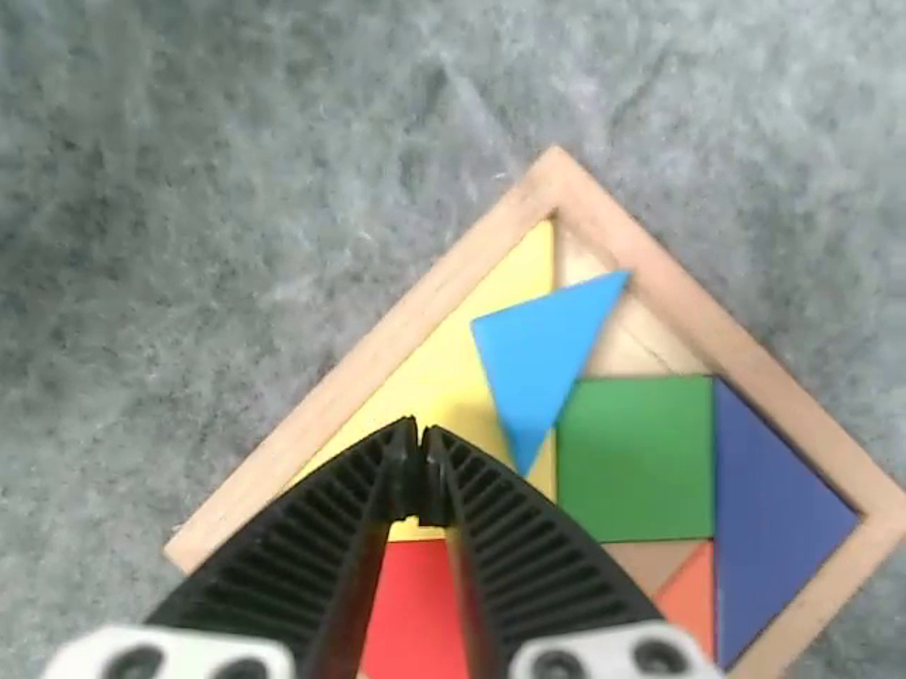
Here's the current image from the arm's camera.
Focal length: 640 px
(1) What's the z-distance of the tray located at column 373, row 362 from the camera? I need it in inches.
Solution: 5.6 inches
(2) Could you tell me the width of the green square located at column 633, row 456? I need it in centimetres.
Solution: 3.6 centimetres
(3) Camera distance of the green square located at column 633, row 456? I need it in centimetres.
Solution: 14.7 centimetres
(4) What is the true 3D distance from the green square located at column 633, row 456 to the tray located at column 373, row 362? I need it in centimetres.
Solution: 6.3 centimetres
